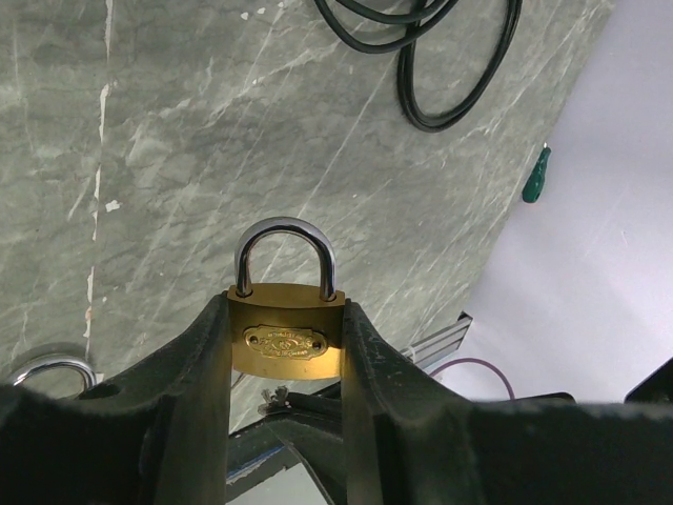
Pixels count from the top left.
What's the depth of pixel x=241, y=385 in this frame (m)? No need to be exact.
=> 0.41
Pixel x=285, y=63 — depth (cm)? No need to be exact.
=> 27
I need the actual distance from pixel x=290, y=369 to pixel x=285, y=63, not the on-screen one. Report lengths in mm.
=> 193
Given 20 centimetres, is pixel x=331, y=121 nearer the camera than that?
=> No
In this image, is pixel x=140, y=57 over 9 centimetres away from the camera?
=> Yes
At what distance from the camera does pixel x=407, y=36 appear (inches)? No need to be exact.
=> 12
